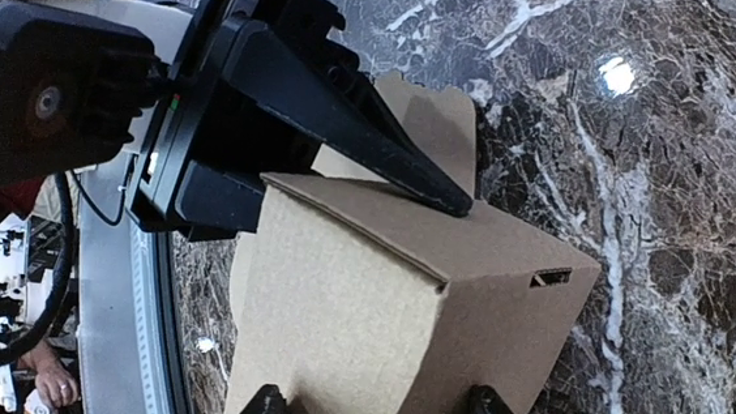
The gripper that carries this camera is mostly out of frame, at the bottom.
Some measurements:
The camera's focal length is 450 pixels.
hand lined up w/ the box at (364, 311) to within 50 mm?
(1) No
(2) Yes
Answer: 2
